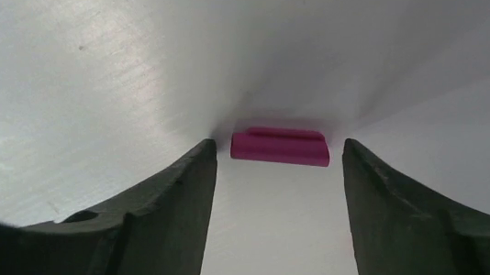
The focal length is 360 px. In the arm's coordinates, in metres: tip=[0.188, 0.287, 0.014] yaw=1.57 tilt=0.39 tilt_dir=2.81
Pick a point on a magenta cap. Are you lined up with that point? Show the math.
Magenta cap: pixel (280, 147)
Going straight down, the gripper lands at: (279, 143)
Gap right in the image ≈ 0.001 m
Gap up in the image ≈ 0.000 m
Image right, in the arm's axes = (cos(yaw), sin(yaw)) = (cos(1.57), sin(1.57)) = (0.001, 1.000)
Image up, in the arm's axes = (-sin(yaw), cos(yaw)) = (-1.000, 0.001)
Move = gap right * image right + gap up * image up = 0.001 * (0.001, 1.000) + 0.000 * (-1.000, 0.001) = (0.000, 0.001) m
Target = tip + move = (0.188, 0.287) + (0.000, 0.001) = (0.188, 0.288) m
Distance to move = sqrt(0.000^2 + 0.001^2) = 0.001 m
Lined up (within 0.02 m)? 0.001 < 0.02, so yes
